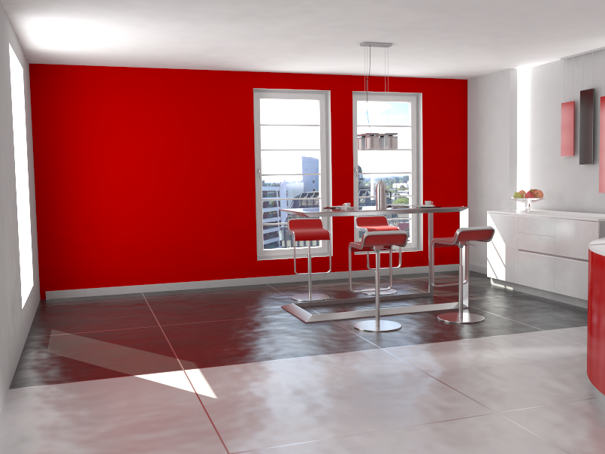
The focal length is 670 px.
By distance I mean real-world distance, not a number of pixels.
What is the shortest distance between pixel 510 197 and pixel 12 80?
575 centimetres

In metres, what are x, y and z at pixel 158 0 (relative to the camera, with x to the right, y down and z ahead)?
(-1.03, -1.63, 4.81)

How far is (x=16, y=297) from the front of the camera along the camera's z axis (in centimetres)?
501

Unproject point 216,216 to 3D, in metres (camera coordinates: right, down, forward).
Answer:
(-1.04, -0.12, 8.05)

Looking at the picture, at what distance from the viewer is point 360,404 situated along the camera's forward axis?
3.86 m

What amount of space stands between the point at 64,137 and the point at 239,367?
408 cm

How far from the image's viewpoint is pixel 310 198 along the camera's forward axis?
8538 mm

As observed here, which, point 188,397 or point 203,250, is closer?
point 188,397

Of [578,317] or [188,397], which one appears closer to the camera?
[188,397]

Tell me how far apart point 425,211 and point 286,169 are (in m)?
2.52

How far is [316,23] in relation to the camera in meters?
5.60

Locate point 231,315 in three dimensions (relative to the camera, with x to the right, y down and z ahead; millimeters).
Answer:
(-680, 851, 6435)

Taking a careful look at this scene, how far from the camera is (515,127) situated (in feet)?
26.8

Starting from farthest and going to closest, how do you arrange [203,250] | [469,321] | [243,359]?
[203,250], [469,321], [243,359]

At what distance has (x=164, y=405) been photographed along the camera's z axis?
12.8 ft

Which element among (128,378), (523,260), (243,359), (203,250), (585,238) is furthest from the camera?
(203,250)

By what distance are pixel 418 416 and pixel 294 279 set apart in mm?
4834

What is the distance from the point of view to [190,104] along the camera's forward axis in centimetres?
787

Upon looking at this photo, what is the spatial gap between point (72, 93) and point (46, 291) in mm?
2225

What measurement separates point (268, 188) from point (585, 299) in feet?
12.8

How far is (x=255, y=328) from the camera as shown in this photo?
19.1ft

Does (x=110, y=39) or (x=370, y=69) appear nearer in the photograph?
(x=110, y=39)

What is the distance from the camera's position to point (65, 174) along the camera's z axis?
7490 millimetres
